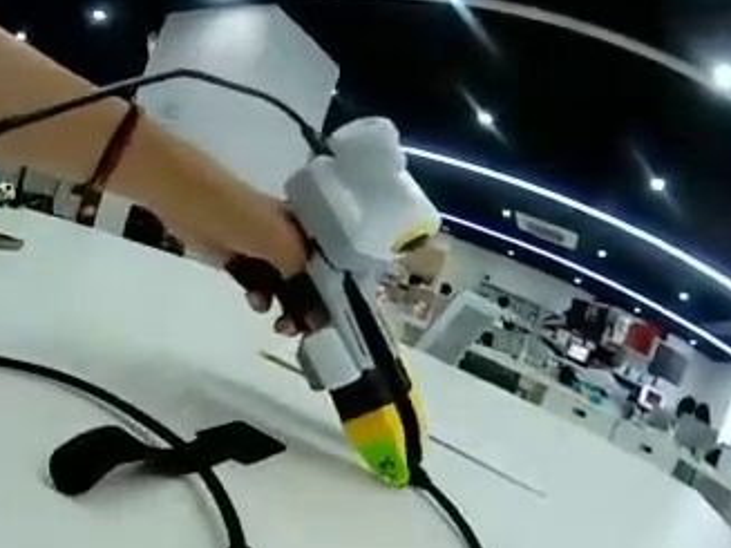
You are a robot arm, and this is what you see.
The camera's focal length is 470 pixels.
<question>How much further away from here is the surface at 226,68 than the surface at 12,356 in cm? Roughly is fine.</question>
<answer>The camera's distance to the surface at 226,68 is greater than its distance to the surface at 12,356 by 268 cm.</answer>
<question>Given the surface at 112,361 and the surface at 112,3, return the one closer to the camera.</question>
<answer>The surface at 112,361 and the surface at 112,3 differ in depth, and the closer of them is the surface at 112,361.</answer>
<question>Measure how much further back the surface at 528,235 is relative to the surface at 479,515. Report lengths in cm. Roughly is fine.</question>
<answer>The camera's distance to the surface at 528,235 is greater than its distance to the surface at 479,515 by 586 cm.</answer>
